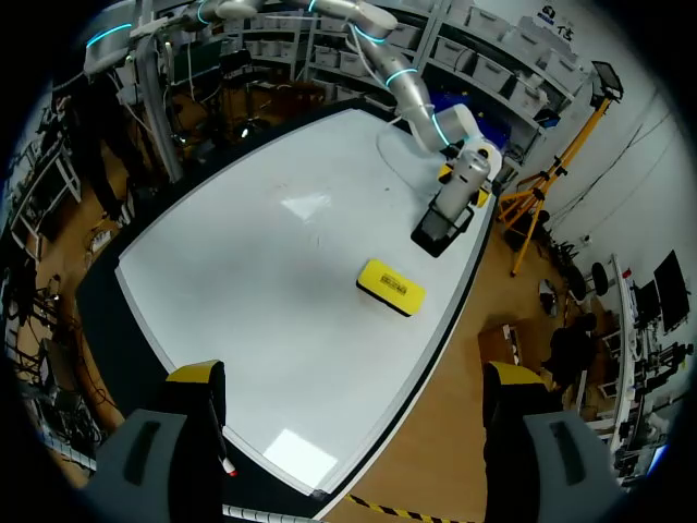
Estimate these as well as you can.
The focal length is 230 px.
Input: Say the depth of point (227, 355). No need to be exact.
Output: approx. 0.28 m
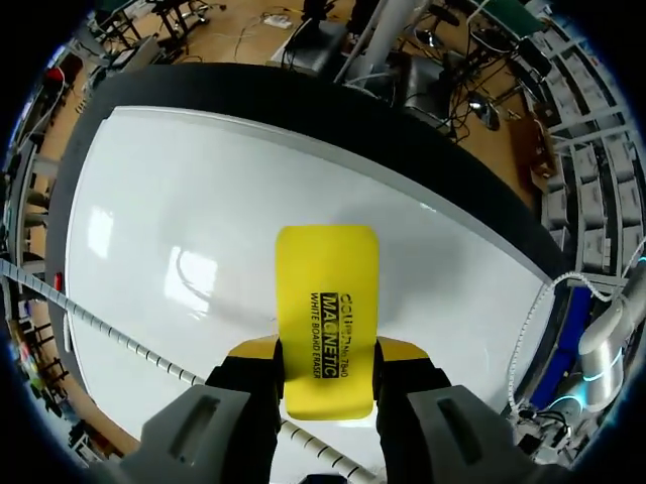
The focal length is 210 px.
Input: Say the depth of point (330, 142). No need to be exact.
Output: approx. 0.18 m
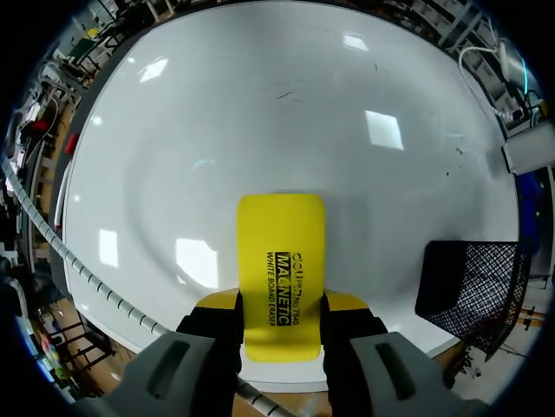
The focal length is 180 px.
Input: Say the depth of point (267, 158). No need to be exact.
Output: approx. 0.13 m
